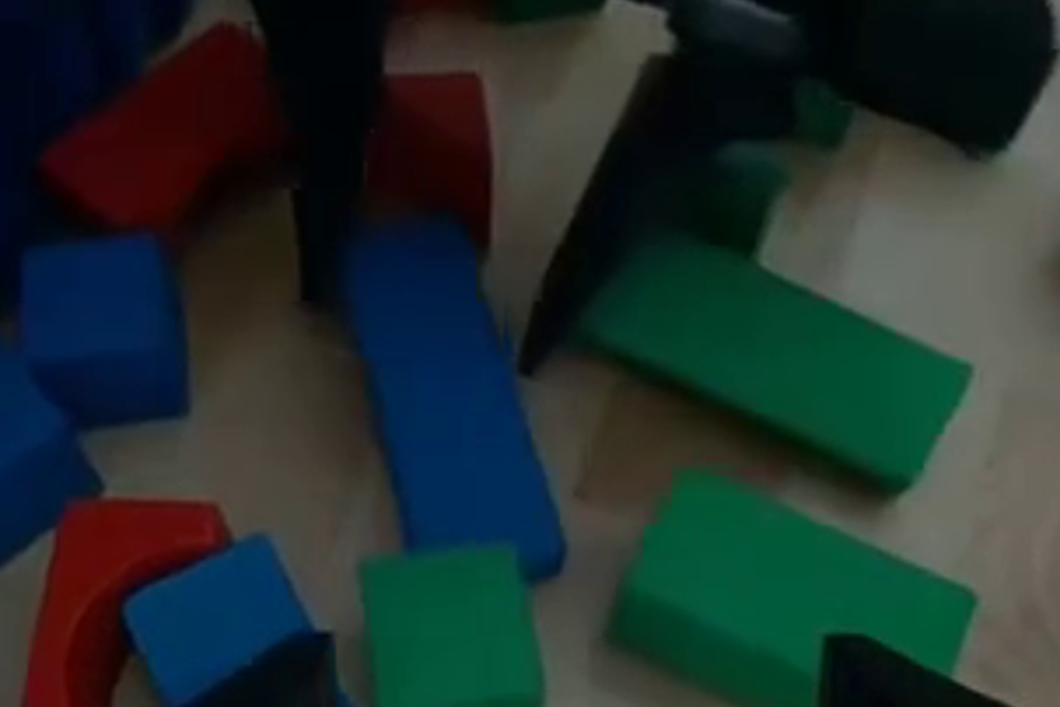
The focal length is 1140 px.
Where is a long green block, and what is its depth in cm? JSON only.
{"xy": [750, 582], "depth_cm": 20.7}
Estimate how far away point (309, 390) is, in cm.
25.8
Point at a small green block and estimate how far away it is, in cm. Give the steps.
Pixel: (449, 600)
Edge pixels: (372, 658), (536, 639)
Apparent size = sqrt((536 - 372)**2 + (658 - 639)**2) = 165 px
Actual size ~ 2.9 cm
Distance = focal length * actual size / apparent size = 1140 * 2.9 / 165 = 20.0 cm
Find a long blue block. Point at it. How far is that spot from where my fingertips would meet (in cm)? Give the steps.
Where the fingertips would meet: pixel (589, 692), depth ~ 11.0 cm
Long blue block: pixel (470, 488), depth ~ 23.1 cm
Ahead = object depth - fingertip depth = 23.1 - 11.0 = 12.1 cm
Right of the fingertips ~ -1.3 cm
Down from the fingertips ~ -2.0 cm
Straight-line distance = sqrt(ahead**2 + right**2 + down**2) = sqrt(12.1**2 + (-1.3)**2 + (-2.0)**2) = 12.3 cm
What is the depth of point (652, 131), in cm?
21.5
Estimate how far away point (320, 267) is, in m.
0.24
